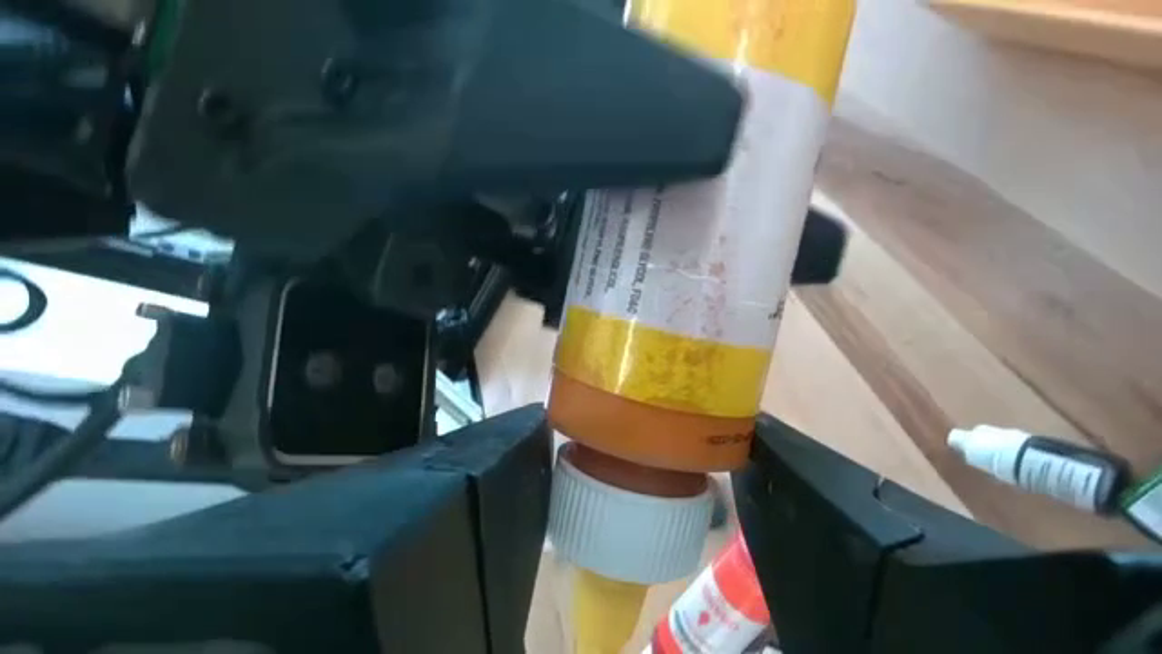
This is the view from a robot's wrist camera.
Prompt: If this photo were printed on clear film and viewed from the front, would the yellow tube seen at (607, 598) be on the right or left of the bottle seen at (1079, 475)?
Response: Left.

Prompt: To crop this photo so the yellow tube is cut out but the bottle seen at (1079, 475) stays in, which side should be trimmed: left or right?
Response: Left.

